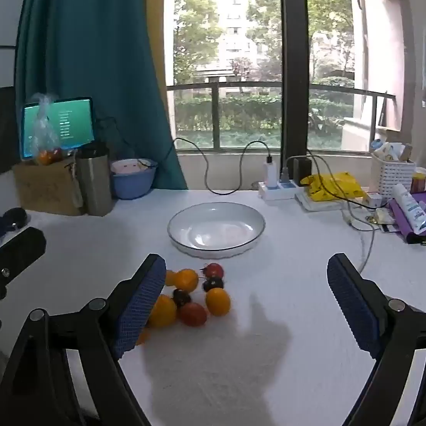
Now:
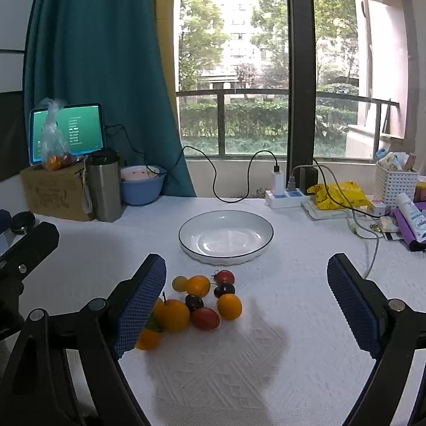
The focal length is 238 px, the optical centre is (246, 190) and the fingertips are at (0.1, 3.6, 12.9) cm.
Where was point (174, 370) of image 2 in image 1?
[160, 367]
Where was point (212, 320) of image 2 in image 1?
[200, 315]
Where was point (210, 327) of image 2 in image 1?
[198, 323]
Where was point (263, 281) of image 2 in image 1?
[255, 275]
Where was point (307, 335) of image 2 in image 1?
[304, 332]
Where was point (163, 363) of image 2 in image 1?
[150, 360]
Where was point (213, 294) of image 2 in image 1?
[202, 288]
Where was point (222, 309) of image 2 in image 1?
[210, 304]
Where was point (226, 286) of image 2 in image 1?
[215, 280]
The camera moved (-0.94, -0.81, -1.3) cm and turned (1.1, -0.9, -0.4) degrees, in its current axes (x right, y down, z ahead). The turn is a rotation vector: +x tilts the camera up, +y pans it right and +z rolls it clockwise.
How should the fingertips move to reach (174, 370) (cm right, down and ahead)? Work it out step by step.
Match in image 1: (160, 367)
Lens distortion: too large to triangulate
Depth by eye ≈ 19.6 cm
Right of the camera ≈ -7.8 cm
Down from the camera ≈ 19.7 cm
Offset = (right, down, depth) - fingertips = (-7.8, 19.7, 19.6) - (0.1, 3.6, 12.9) = (-7.9, 16.1, 6.7) cm
Between the fingers? no
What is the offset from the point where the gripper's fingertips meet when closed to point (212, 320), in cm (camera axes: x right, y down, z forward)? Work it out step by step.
Match in image 1: (200, 315)
Lens distortion: too large to triangulate
Depth by eye ≈ 25.3 cm
Right of the camera ≈ -4.1 cm
Down from the camera ≈ 15.6 cm
Offset = (right, down, depth) - fingertips = (-4.1, 15.6, 25.3) - (0.1, 3.6, 12.9) = (-4.2, 12.0, 12.4) cm
Between the fingers? no
